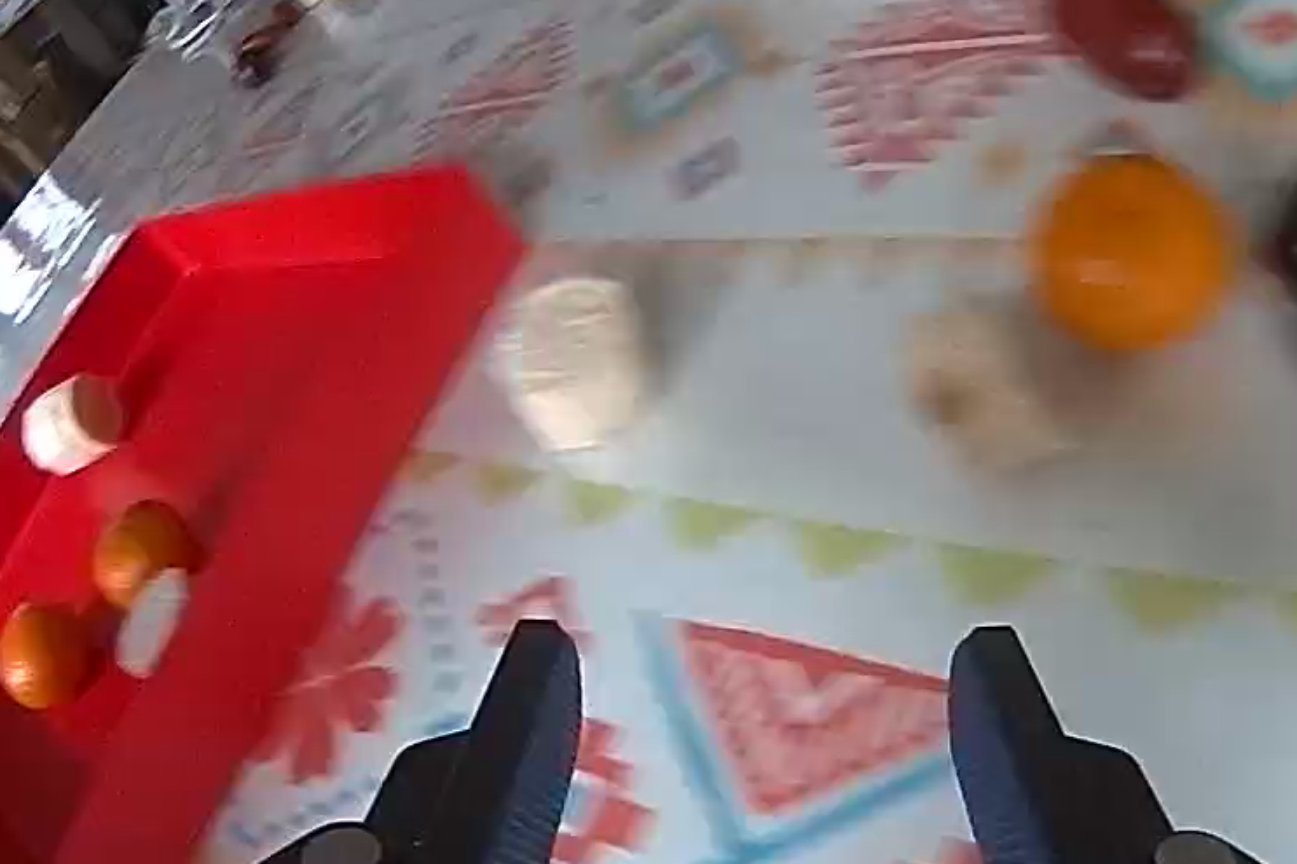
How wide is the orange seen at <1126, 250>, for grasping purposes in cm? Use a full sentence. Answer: The orange seen at <1126, 250> is roughly 3.4cm across.
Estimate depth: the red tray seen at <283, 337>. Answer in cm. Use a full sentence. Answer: The depth of the red tray seen at <283, 337> is 34.5cm.
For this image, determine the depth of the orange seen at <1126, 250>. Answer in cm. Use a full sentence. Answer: Judging by eye, the orange seen at <1126, 250> is 17.1cm from the camera.
